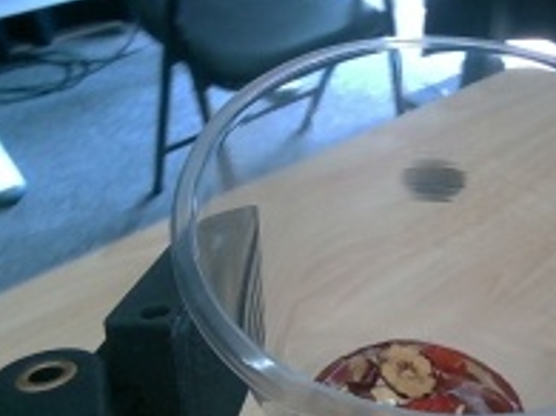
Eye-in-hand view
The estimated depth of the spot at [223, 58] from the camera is 1.03 meters.
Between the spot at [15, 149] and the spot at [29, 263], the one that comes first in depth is the spot at [29, 263].
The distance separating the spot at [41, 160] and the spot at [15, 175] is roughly 0.11 meters.
